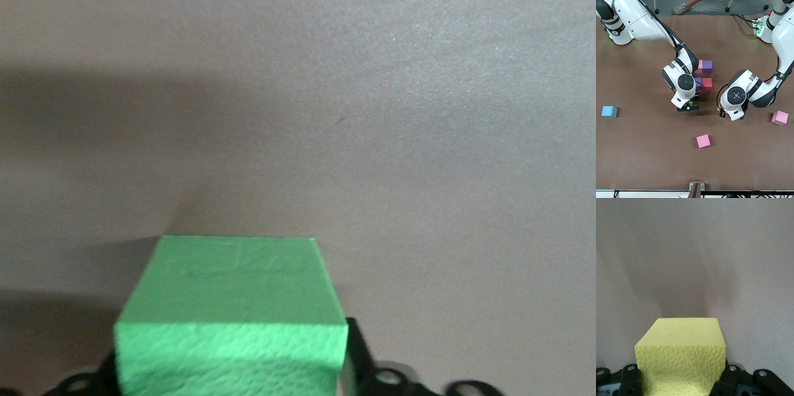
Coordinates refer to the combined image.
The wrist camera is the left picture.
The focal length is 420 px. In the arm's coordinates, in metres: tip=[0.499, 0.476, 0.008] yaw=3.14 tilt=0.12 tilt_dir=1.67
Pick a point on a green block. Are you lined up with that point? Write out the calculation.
Green block: at (231, 337)
Spot straight below the gripper: (245, 319)
Offset right in the picture ≈ 0.000 m
Offset up in the picture ≈ 0.033 m (measured in the arm's xy plane; from this camera angle, the point appears below the landing spot)
Picture right, in the arm's axes = (cos(yaw), sin(yaw)) = (cos(3.14), sin(3.14)) = (-1.000, 0.002)
Picture up, in the arm's axes = (-sin(yaw), cos(yaw)) = (-0.002, -1.000)
Move = offset right × picture right + offset up × picture up = 0.000 × (-1.000, 0.002) + 0.033 × (-0.002, -1.000) = (0.000, -0.033) m
Goal = tip + move = (0.499, 0.476) + (0.000, -0.033) = (0.499, 0.443) m
Length of the move = √(0.000² + (-0.033)²) = 0.033 m
Lined up (within 0.02 m)? 0.033 ≥ 0.02, so no
